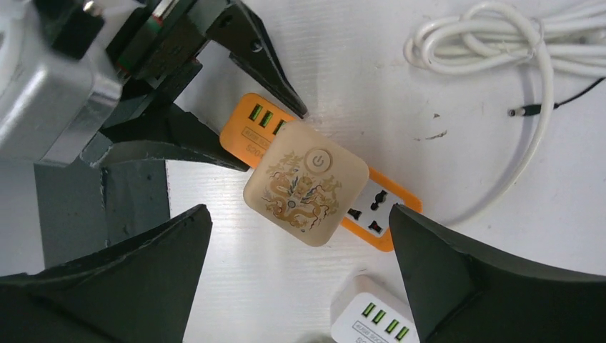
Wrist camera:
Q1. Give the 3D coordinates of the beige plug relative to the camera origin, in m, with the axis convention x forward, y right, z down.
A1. (0.168, 0.003, 0.003)

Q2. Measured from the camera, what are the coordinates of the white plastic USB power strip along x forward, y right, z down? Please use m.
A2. (0.236, 0.052, 0.110)

